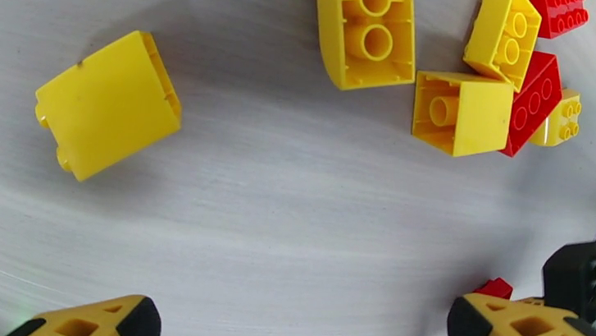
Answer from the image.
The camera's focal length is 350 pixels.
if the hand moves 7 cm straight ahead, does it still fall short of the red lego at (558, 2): yes
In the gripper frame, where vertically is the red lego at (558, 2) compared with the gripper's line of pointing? Just 10.4 cm up.
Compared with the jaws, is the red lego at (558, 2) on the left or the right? Going by the photo, right.
